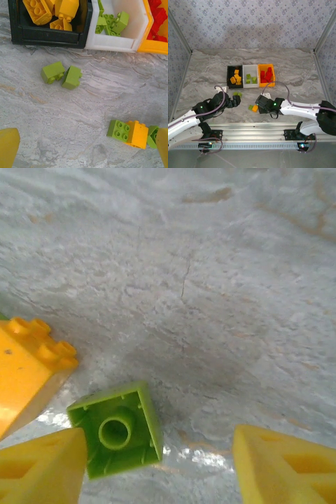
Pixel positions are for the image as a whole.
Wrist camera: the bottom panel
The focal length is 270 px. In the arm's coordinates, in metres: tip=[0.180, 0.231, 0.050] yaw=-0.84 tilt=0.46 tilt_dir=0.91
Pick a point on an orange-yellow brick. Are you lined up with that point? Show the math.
Orange-yellow brick: pixel (1, 378)
Spot straight below the gripper: (165, 410)
Gap right in the image ≈ -0.060 m
Gap up in the image ≈ 0.020 m
Image right, in the arm's axes = (cos(yaw), sin(yaw)) = (cos(-0.84), sin(-0.84)) = (0.667, -0.745)
Image up, in the arm's axes = (-sin(yaw), cos(yaw)) = (0.745, 0.667)
Move = gap right * image right + gap up * image up = -0.060 * (0.667, -0.745) + 0.020 * (0.745, 0.667) = (-0.025, 0.058) m
Goal = tip + move = (0.180, 0.231) + (-0.025, 0.058) = (0.155, 0.289) m
Length of the move = sqrt((-0.025)^2 + 0.058^2) = 0.063 m
Lined up (within 0.02 m)? 0.063 >= 0.02, so no
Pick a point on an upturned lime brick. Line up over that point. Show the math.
Upturned lime brick: pixel (117, 428)
Spot straight below the gripper: (165, 410)
Gap right in the image ≈ -0.021 m
Gap up in the image ≈ -0.005 m
Image right, in the arm's axes = (cos(yaw), sin(yaw)) = (cos(-0.84), sin(-0.84)) = (0.667, -0.745)
Image up, in the arm's axes = (-sin(yaw), cos(yaw)) = (0.745, 0.667)
Move = gap right * image right + gap up * image up = -0.021 * (0.667, -0.745) + (-0.005) * (0.745, 0.667) = (-0.018, 0.012) m
Goal = tip + move = (0.180, 0.231) + (-0.018, 0.012) = (0.162, 0.243) m
Length of the move = sqrt((-0.018)^2 + 0.012^2) = 0.022 m
Already lined up (within 0.02 m)? 0.022 >= 0.02, so no
